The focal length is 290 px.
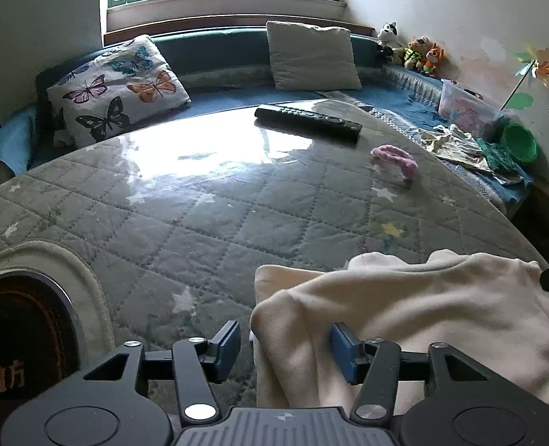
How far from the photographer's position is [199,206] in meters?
0.272

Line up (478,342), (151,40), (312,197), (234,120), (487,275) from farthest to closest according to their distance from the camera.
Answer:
(151,40)
(234,120)
(312,197)
(487,275)
(478,342)

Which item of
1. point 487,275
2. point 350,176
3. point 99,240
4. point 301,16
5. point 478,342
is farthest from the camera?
point 301,16

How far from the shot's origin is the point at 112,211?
262 millimetres

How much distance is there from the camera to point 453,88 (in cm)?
131.7

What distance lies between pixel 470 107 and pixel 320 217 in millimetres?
1592

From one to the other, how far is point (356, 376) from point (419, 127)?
5.000 feet

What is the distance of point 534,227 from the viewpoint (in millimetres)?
1162

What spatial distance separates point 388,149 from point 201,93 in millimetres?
1426

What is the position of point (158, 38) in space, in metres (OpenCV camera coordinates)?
(-0.656, -1.064, 1.303)

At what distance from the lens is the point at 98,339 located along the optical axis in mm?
166

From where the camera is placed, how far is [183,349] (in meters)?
0.093

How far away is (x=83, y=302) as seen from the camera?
18.7 centimetres

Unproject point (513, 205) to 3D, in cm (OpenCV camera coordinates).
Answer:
(103.4, -11.4, 94.5)

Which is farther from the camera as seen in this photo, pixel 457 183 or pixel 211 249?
pixel 457 183

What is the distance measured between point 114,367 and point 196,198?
218 millimetres

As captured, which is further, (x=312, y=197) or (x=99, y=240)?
(x=312, y=197)

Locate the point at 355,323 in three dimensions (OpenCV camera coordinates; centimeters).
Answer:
(4.9, 6.0, 16.3)

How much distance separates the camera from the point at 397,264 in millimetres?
202

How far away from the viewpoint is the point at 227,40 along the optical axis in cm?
145.5

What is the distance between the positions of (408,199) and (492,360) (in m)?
0.202

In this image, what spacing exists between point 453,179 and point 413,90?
173.5 centimetres

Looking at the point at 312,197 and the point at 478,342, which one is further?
the point at 312,197
